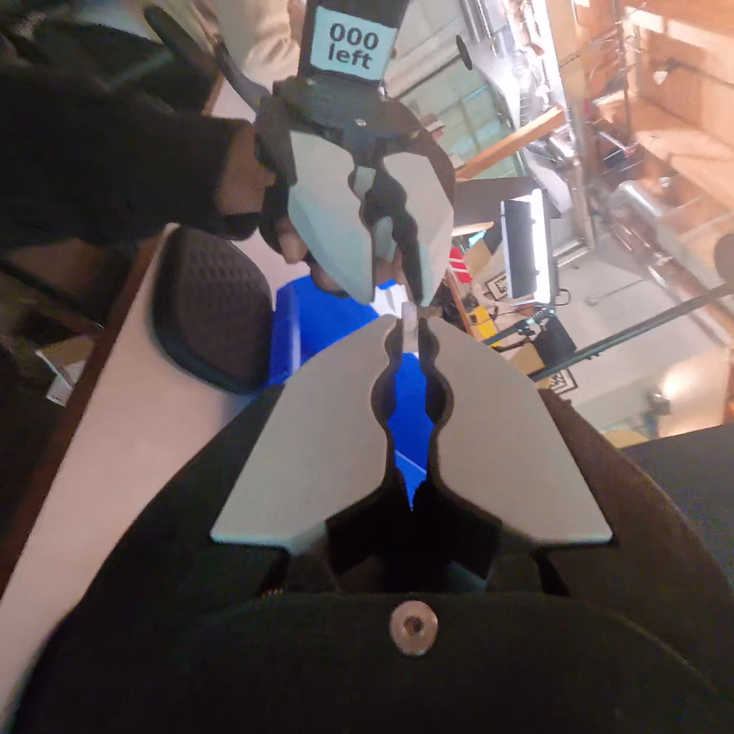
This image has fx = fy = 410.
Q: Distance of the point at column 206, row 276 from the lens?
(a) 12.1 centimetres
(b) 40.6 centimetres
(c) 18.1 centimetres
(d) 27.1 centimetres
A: (b) 40.6 centimetres
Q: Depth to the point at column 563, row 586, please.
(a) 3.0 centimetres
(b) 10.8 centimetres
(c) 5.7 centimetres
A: (c) 5.7 centimetres
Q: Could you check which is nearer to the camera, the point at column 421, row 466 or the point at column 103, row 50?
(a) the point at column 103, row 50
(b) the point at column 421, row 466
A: (b) the point at column 421, row 466
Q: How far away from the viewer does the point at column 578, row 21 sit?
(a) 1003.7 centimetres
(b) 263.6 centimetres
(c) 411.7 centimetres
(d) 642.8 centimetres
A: (c) 411.7 centimetres
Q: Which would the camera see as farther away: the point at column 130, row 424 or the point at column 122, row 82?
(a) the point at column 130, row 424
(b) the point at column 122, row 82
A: (b) the point at column 122, row 82
